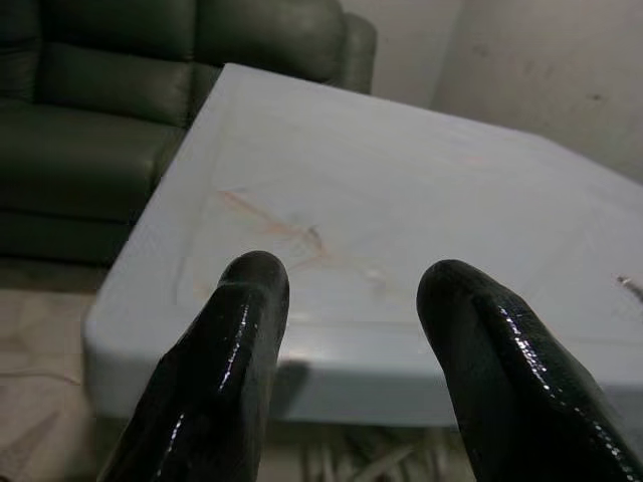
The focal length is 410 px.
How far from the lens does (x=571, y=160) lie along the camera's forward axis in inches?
33.88

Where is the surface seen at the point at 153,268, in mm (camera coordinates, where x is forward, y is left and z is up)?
(215, 93, -14)

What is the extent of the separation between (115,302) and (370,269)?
152mm

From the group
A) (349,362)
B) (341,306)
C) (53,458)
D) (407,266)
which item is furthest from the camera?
(53,458)

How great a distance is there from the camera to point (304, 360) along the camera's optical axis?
0.610 feet

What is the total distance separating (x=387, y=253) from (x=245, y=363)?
241 mm

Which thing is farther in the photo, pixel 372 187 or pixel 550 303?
pixel 372 187

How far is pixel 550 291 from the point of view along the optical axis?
0.31 meters

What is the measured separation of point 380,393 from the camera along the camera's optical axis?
0.631 ft

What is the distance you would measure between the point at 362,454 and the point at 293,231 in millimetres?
684

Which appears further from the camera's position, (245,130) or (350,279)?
(245,130)

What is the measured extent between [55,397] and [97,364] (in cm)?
90.7

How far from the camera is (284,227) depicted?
290mm

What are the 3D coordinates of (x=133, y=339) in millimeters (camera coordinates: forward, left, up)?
(175, 84, -42)

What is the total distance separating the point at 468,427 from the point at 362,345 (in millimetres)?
130

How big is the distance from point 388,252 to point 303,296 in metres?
0.09

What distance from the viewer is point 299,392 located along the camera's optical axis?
0.603 ft

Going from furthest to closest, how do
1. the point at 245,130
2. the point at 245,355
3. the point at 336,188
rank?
the point at 245,130 > the point at 336,188 > the point at 245,355

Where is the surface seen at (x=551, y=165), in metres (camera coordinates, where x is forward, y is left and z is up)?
(0.770, -0.423, 0.146)

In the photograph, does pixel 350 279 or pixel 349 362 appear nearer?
pixel 349 362

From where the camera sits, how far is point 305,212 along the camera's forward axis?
32.1 centimetres

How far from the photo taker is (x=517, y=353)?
0.07 meters

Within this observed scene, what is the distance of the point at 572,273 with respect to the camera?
35.3 centimetres
